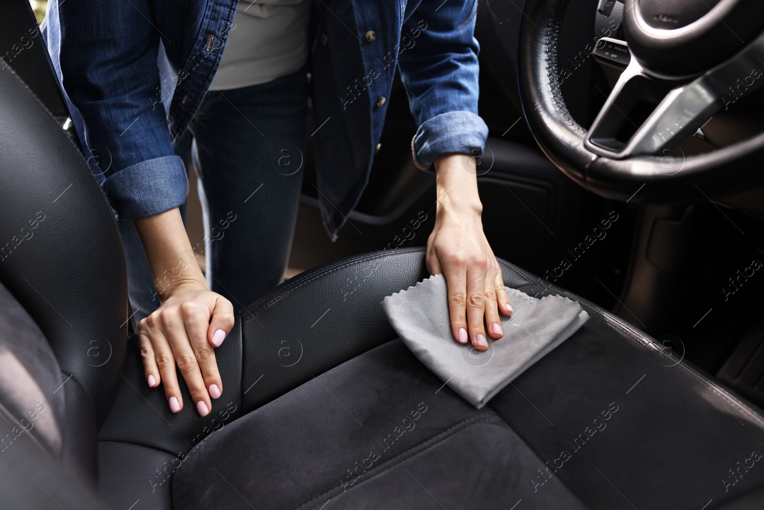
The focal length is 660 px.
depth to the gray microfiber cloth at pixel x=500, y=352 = 68.8cm
